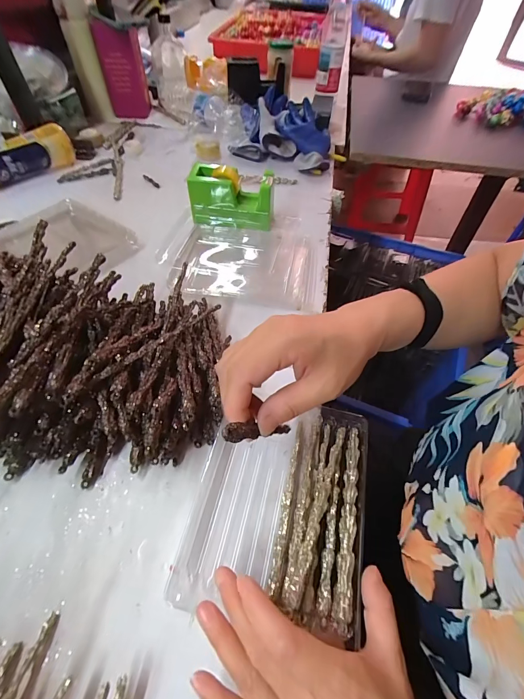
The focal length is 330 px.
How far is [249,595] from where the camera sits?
0.214 m

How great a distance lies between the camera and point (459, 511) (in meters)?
0.223

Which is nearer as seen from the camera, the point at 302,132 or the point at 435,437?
the point at 435,437

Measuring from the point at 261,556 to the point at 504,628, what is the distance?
0.529 ft

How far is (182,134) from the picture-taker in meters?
0.735

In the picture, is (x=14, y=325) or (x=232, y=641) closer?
(x=232, y=641)

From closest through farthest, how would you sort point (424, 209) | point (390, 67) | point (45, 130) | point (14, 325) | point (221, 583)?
point (221, 583), point (14, 325), point (45, 130), point (390, 67), point (424, 209)

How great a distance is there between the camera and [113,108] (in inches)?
29.80

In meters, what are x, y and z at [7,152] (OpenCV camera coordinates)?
(-0.430, -0.333, 0.554)

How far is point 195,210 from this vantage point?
0.523 metres

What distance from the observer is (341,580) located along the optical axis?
0.247 meters

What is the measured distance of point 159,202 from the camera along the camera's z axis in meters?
0.592

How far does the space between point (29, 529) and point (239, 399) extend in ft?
0.757

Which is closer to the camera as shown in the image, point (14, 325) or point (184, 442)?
point (14, 325)

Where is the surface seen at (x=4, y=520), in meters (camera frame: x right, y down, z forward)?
(-0.222, 0.147, 0.282)

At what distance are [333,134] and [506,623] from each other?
903mm

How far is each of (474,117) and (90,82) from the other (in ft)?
3.087

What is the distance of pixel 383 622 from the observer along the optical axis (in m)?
0.223

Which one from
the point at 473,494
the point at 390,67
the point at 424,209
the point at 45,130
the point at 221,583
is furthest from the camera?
the point at 424,209

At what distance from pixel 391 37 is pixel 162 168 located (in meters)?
1.675

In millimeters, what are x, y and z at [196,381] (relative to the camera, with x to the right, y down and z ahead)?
(-62, 30, 312)

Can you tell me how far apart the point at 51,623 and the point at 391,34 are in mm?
2264

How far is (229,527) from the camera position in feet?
0.941
